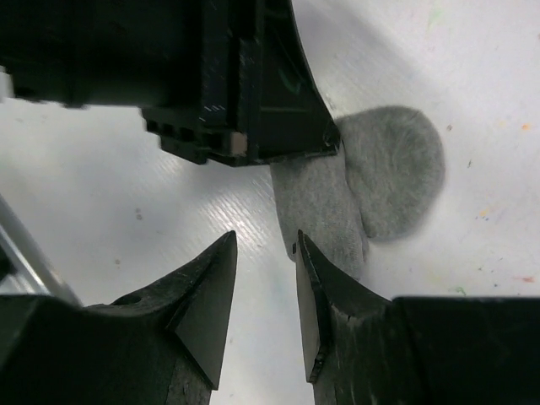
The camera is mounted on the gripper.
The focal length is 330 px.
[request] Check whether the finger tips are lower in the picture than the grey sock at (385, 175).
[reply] yes
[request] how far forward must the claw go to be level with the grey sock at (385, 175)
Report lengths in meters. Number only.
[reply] 0.065
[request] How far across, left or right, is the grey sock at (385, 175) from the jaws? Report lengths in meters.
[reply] 0.073 right
